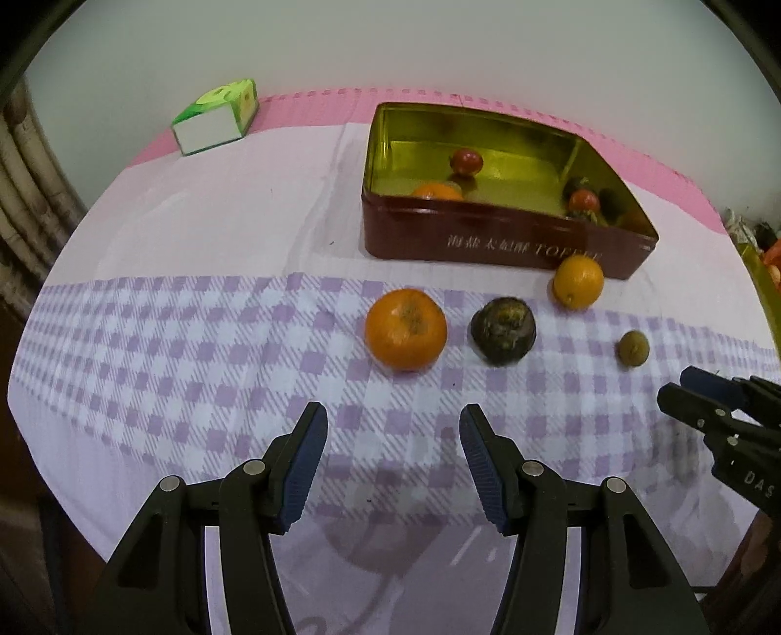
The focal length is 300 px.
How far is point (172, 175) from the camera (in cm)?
26.6
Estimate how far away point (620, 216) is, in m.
0.208
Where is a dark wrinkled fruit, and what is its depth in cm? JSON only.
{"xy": [503, 329], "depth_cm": 15.2}
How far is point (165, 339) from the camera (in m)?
0.165
